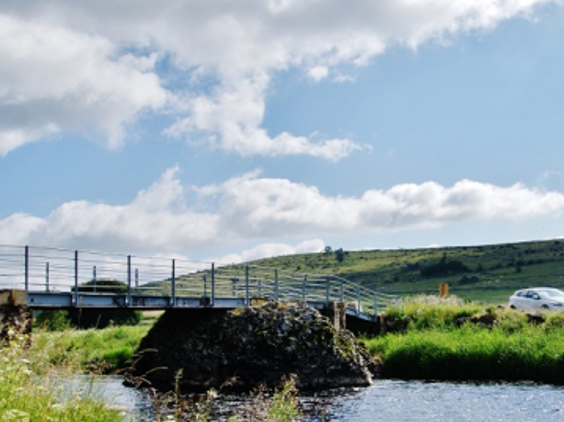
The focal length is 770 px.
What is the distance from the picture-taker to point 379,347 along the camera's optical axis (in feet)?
119

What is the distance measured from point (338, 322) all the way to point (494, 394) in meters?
12.8

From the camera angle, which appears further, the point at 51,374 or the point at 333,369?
the point at 333,369

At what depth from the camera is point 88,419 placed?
29.0ft

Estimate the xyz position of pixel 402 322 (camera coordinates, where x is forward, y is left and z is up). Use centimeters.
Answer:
(4114, -649, -599)

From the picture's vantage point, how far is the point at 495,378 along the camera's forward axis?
1206 inches

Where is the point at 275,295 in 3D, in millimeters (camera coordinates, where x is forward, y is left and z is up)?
(36015, 290, -3983)

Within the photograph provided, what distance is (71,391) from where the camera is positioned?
943 centimetres

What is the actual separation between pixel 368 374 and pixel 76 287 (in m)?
12.2

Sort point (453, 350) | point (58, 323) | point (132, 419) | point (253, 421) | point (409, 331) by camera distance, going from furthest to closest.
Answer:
point (409, 331), point (453, 350), point (58, 323), point (132, 419), point (253, 421)

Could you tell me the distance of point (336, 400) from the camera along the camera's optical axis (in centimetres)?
2445

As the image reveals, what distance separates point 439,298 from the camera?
45514 millimetres

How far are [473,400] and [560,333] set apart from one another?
36.4 feet

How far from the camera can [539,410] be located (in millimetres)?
21288

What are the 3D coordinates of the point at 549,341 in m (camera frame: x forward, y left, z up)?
(31.83, -11.10, -5.43)

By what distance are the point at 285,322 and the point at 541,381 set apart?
10119 mm

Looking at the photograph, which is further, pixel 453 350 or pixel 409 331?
pixel 409 331

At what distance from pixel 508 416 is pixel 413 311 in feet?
71.3

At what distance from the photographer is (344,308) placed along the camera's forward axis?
126ft

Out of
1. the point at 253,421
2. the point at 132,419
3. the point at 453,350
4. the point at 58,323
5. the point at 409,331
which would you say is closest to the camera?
the point at 253,421

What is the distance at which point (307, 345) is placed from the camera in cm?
3025

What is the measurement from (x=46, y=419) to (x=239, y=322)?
2317 cm

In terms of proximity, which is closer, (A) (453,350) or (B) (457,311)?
(A) (453,350)
